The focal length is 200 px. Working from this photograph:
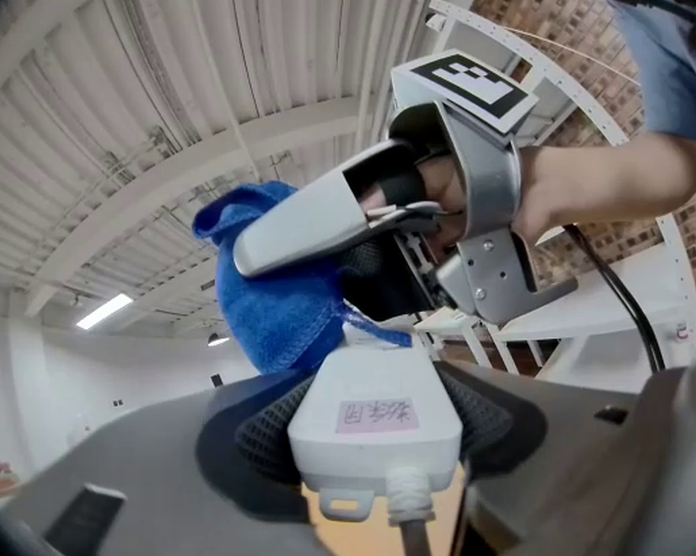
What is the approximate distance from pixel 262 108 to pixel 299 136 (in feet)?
1.207

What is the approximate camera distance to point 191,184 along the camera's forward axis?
1287 millimetres

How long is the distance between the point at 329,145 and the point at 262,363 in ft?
6.788

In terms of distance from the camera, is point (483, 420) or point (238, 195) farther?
point (238, 195)

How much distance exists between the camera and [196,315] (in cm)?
369.7

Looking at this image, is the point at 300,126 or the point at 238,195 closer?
the point at 238,195

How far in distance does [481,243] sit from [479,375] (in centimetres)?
5.4

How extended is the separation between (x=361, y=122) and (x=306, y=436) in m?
1.796

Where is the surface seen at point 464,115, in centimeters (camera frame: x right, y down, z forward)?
(4.3, -6.2, 5.7)

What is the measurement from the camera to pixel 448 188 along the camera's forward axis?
90 millimetres

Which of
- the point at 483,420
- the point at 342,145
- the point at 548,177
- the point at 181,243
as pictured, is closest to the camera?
the point at 483,420

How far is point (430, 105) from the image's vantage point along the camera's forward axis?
64mm

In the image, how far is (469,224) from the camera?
0.072 metres

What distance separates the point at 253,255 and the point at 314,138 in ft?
5.730

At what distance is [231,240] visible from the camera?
3.78 inches

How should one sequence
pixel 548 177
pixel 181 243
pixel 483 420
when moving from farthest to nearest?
pixel 181 243
pixel 548 177
pixel 483 420

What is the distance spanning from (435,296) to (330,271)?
55 millimetres

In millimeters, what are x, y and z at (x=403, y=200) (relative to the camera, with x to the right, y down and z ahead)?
(23, -32, 79)

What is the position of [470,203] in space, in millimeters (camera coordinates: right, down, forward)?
(45, -28, 65)

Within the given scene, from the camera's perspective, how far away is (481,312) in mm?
78

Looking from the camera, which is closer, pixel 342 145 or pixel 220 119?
pixel 220 119

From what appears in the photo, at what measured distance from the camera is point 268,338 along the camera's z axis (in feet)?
0.289

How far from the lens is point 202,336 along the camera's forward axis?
163.32 inches
